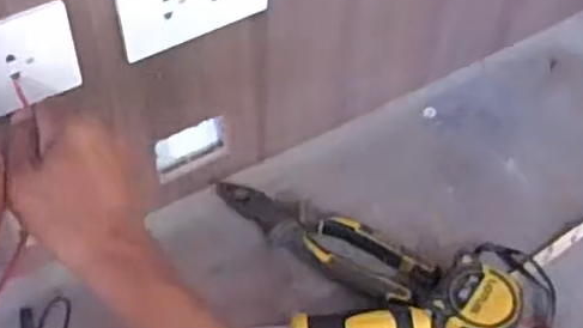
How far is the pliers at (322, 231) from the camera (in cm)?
67.4
